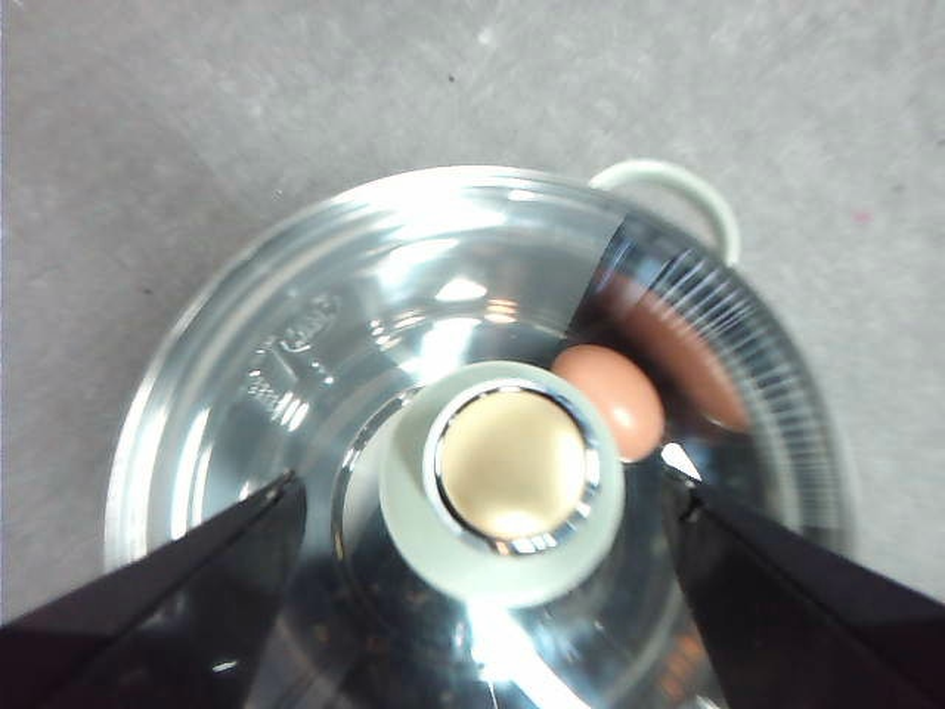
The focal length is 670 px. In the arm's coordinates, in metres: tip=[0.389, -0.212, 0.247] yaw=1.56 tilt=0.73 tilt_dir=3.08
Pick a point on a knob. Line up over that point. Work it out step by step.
Knob: at (510, 479)
Spot straight below the gripper: (477, 518)
Error right in the image ≈ 0.009 m
Error up in the image ≈ 0.010 m
Image right, in the arm's axes = (cos(yaw), sin(yaw)) = (cos(1.56), sin(1.56)) = (0.011, 1.000)
Image up, in the arm's axes = (-sin(yaw), cos(yaw)) = (-1.000, 0.011)
Move = error right * image right + error up * image up = 0.009 * (0.011, 1.000) + 0.010 * (-1.000, 0.011) = (-0.010, 0.009) m
Goal = tip + move = (0.389, -0.212) + (-0.010, 0.009) = (0.379, -0.203) m
Distance to move = sqrt((-0.010)^2 + 0.009^2) = 0.013 m
Already lined up (within 0.02 m)? 0.013 < 0.02, so yes
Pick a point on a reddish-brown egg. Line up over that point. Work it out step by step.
Reddish-brown egg: at (613, 396)
Spot straight below the gripper: (477, 518)
Error right in the image ≈ 0.062 m
Error up in the image ≈ 0.066 m
Image right, in the arm's axes = (cos(yaw), sin(yaw)) = (cos(1.56), sin(1.56)) = (0.011, 1.000)
Image up, in the arm's axes = (-sin(yaw), cos(yaw)) = (-1.000, 0.011)
Move = error right * image right + error up * image up = 0.062 * (0.011, 1.000) + 0.066 * (-1.000, 0.011) = (-0.065, 0.063) m
Goal = tip + move = (0.389, -0.212) + (-0.065, 0.063) = (0.324, -0.149) m
Distance to move = sqrt((-0.065)^2 + 0.063^2) = 0.091 m
Already lined up (within 0.02 m)? 0.091 >= 0.02, so no
